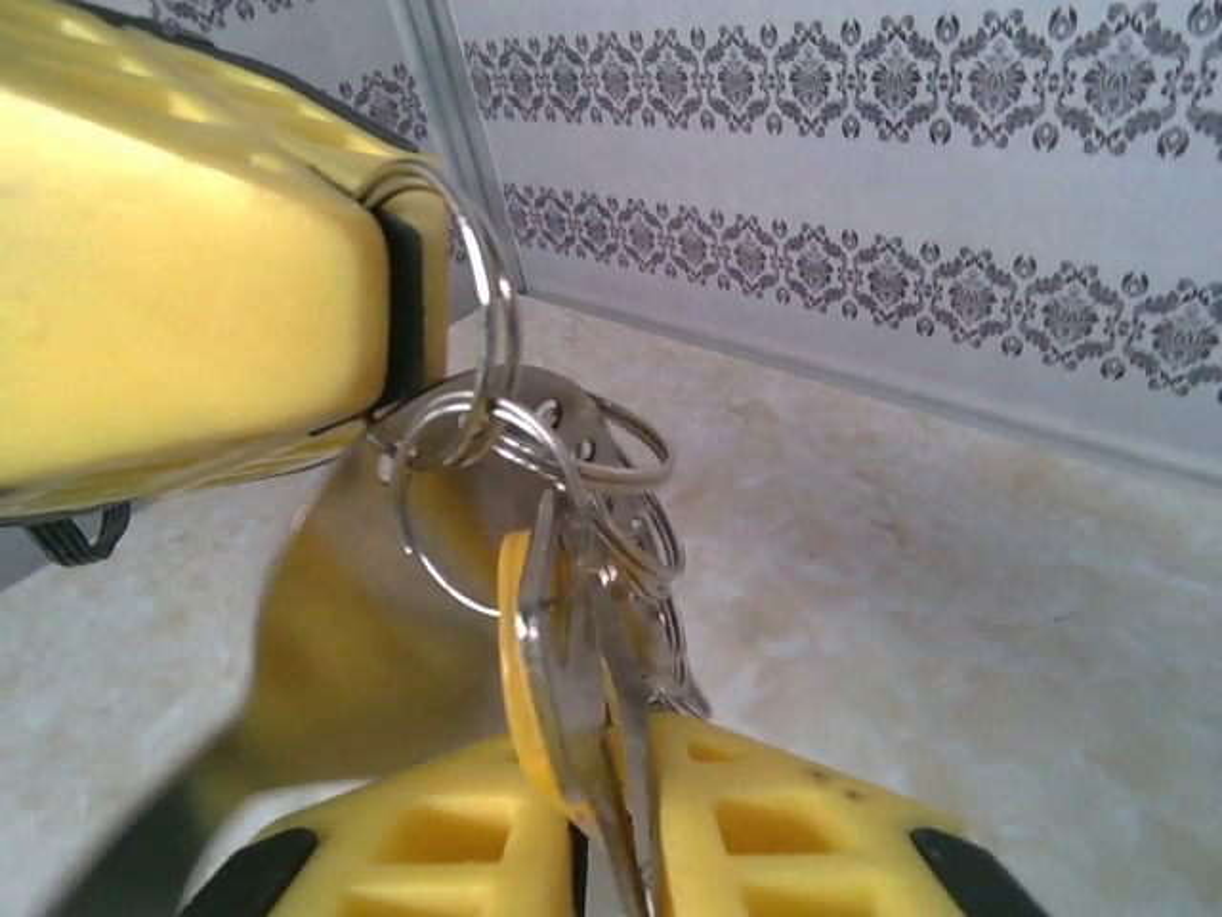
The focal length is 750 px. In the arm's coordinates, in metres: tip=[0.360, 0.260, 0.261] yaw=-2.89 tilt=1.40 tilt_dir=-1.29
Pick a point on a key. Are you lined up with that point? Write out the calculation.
Key: at (550, 669)
Where the gripper would land if lowered straight down: (616, 750)
Gap right in the image: about -0.001 m
Gap up in the image: about -0.009 m, after correcting for the viewing angle (in raw pixels, the point is above the landing spot)
Image right, in the arm's axes = (cos(yaw), sin(yaw)) = (cos(-2.89), sin(-2.89)) = (-0.969, -0.249)
Image up, in the arm's axes = (-sin(yaw), cos(yaw)) = (0.249, -0.969)
Move = gap right * image right + gap up * image up = -0.001 * (-0.969, -0.249) + (-0.009) * (0.249, -0.969) = (-0.001, 0.009) m
New position = tip + move = (0.360, 0.260) + (-0.001, 0.009) = (0.359, 0.269) m
Length of the move = sqrt((-0.001)^2 + 0.009^2) = 0.009 m
Lined up (within 0.02 m)? 0.009 < 0.02, so yes
